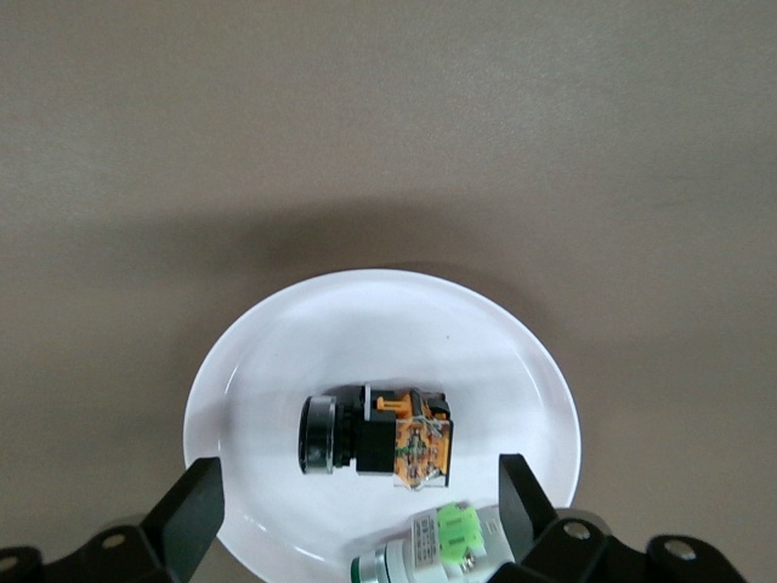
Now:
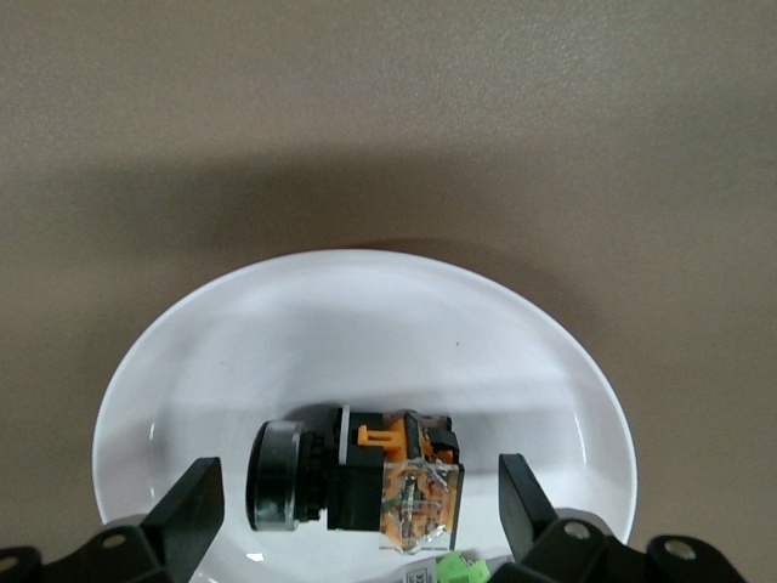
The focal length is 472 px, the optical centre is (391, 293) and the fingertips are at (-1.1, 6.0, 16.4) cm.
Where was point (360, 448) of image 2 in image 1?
[379, 412]
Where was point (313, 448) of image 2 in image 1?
[345, 413]
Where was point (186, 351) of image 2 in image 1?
[250, 347]
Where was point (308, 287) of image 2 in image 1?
[339, 298]
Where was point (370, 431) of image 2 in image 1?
[386, 401]
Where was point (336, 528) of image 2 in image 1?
[363, 471]
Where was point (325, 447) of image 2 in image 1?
[354, 410]
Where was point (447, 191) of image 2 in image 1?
[438, 228]
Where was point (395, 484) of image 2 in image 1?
[404, 435]
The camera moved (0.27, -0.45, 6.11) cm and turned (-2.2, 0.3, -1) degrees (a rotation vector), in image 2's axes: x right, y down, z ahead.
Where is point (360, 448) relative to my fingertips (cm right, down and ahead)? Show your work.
Match in image 1: (379, 412)
Lens distortion: small
Without the rotation = (379, 412) rotated by (2.2, -0.3, 1) degrees = (375, 393)
Shift in y = 393 − 448 = -55 px
Pixels from centre = 393 − 293 = 100 px
Depth = (focal length × move down − pixels from centre × move ahead) ÷ shift = (472 × (-0.45) − 100 × 6.11) ÷ (-55) = (-212.4 − 611) ÷ (-55) = -823.4 ÷ (-55) = 15.0 cm
Right of the camera = (x − centre x) × depth ÷ focal length = (360 − 391) × 15.0 ÷ 472 = -1.0 cm
Down from the camera = (y − centre y) × depth ÷ focal length = (448 − 293) × 15.0 ÷ 472 = 4.9 cm
From the fingertips = (right, down, depth) − fingertips = (-1.0, 4.9, 15.0) − (-1.1, 6.0, 16.4) = (0.1, -1.1, -1.4) cm
If I closed now, would that point be between the fingertips? maybe
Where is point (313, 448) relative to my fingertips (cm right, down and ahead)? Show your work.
Match in image 1: (345, 413)
Lens distortion: small
Without the rotation = (345, 413) rotated by (2.2, -0.3, 1) degrees = (341, 393)
Shift in y = 393 − 448 = -55 px
Pixels from centre = 393 − 293 = 100 px
Depth = (focal length × move down − pixels from centre × move ahead) ÷ shift = (472 × (-0.45) − 100 × 6.11) ÷ (-55) = (-212.4 − 611) ÷ (-55) = -823.4 ÷ (-55) = 15.0 cm
Right of the camera = (x − centre x) × depth ÷ focal length = (313 − 391) × 15.0 ÷ 472 = -2.5 cm
Down from the camera = (y − centre y) × depth ÷ focal length = (448 − 293) × 15.0 ÷ 472 = 4.9 cm
From the fingertips = (right, down, depth) − fingertips = (-2.5, 4.9, 15.0) − (-1.1, 6.0, 16.4) = (-1.4, -1.1, -1.4) cm
If I closed now, would that point be between the fingertips? maybe
